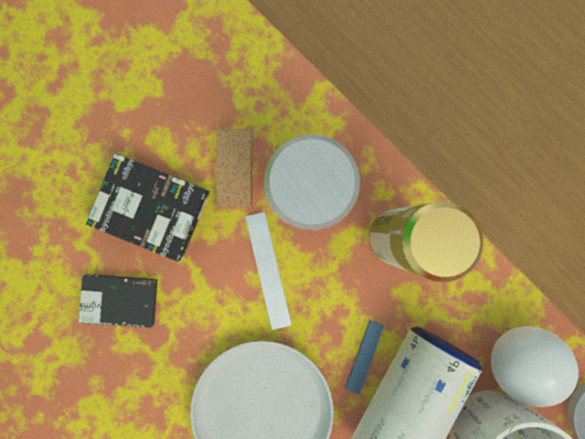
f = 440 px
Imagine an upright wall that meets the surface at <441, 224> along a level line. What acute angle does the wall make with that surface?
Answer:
approximately 90 degrees
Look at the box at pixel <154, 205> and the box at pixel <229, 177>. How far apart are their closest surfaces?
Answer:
approximately 0.7 centimetres
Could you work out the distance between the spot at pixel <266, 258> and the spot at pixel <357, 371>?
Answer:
approximately 13.7 centimetres
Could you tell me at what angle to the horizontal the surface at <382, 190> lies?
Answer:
approximately 0 degrees
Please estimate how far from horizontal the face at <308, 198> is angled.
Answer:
approximately 0 degrees
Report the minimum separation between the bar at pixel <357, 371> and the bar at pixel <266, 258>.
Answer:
approximately 6.8 centimetres
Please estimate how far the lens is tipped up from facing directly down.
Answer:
approximately 1 degree
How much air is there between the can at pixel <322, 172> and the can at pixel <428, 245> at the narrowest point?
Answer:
approximately 3.5 centimetres
